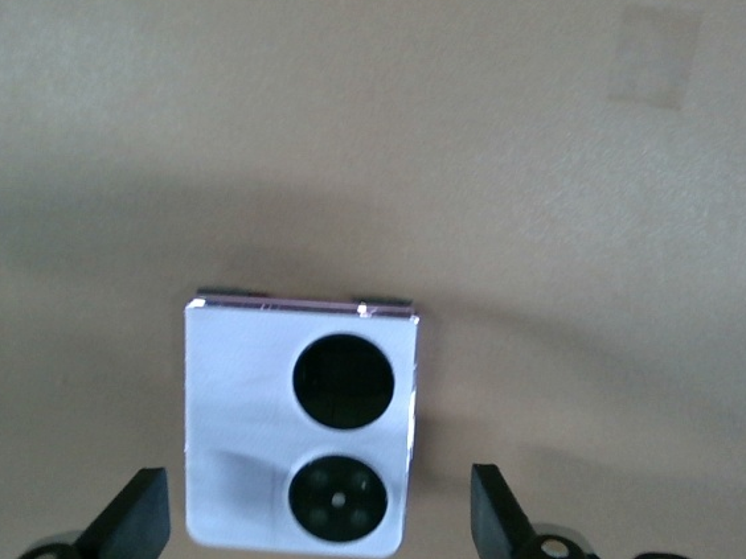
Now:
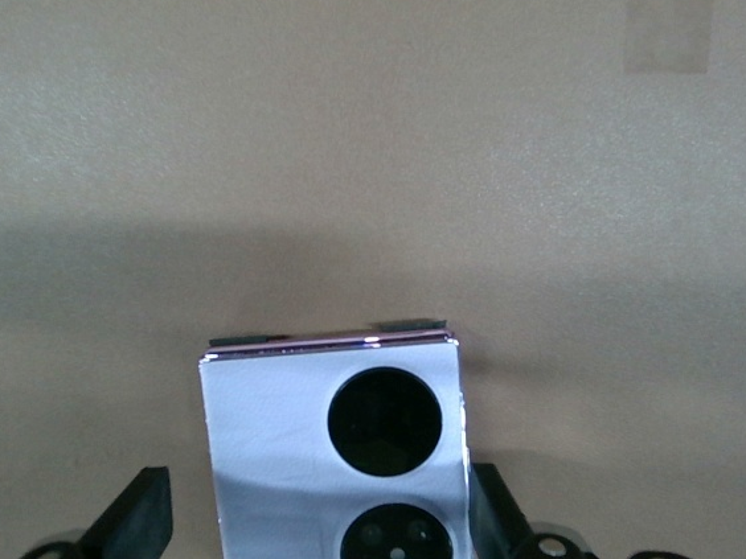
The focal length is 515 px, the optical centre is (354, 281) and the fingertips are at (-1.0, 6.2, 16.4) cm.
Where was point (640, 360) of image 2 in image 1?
[582, 360]
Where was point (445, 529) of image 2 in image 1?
[383, 483]
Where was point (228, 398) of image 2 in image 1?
[207, 342]
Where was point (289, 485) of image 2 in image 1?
[251, 425]
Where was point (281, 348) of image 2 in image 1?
[260, 304]
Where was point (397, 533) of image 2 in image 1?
[341, 481]
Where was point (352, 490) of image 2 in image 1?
[306, 438]
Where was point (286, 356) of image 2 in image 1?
[263, 312]
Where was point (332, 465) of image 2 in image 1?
[291, 414]
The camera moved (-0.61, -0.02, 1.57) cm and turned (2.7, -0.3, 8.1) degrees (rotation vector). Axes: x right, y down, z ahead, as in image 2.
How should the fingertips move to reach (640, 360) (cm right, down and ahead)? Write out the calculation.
In image 1: (582, 360)
Lens distortion: small
Corrected for the turn = (582, 360) rotated by (-2.7, 0.3, -8.1) degrees = (597, 352)
Shift in x = 597 − 640 = -43 px
Pixels from centre = 597 − 354 = 243 px
Depth = (focal length × move right − pixels from centre × move ahead) ÷ shift = (515 × (-0.61) − 243 × 1.57) ÷ (-43) = (-314.15 − 381.51) ÷ (-43) = -695.66 ÷ (-43) = 16.2 cm
Right of the camera = (x − centre x) × depth ÷ focal length = (640 − 354) × 16.2 ÷ 515 = 9.0 cm
Down from the camera = (y − centre y) × depth ÷ focal length = (360 − 281) × 16.2 ÷ 515 = 2.5 cm
Offset = (right, down, depth) − fingertips = (9.0, 2.5, 16.2) − (-1.0, 6.2, 16.4) = (10.0, -3.7, -0.2) cm
Between the fingers? no
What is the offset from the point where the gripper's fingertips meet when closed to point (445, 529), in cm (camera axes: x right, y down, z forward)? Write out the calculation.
In image 1: (383, 483)
Lens distortion: small
Corrected for the turn = (383, 483) rotated by (-2.7, 0.3, -8.1) degrees = (417, 505)
Shift in x = 417 − 445 = -28 px
Pixels from centre = 417 − 354 = 63 px
Depth = (focal length × move right − pixels from centre × move ahead) ÷ shift = (515 × (-0.61) − 63 × 1.57) ÷ (-28) = (-314.15 − 98.91) ÷ (-28) = -413.06 ÷ (-28) = 14.8 cm
Right of the camera = (x − centre x) × depth ÷ focal length = (445 − 354) × 14.8 ÷ 515 = 2.6 cm
Down from the camera = (y − centre y) × depth ÷ focal length = (529 − 281) × 14.8 ÷ 515 = 7.1 cm
Offset = (right, down, depth) − fingertips = (2.6, 7.1, 14.8) − (-1.0, 6.2, 16.4) = (3.6, 0.9, -1.6) cm
Between the fingers? maybe
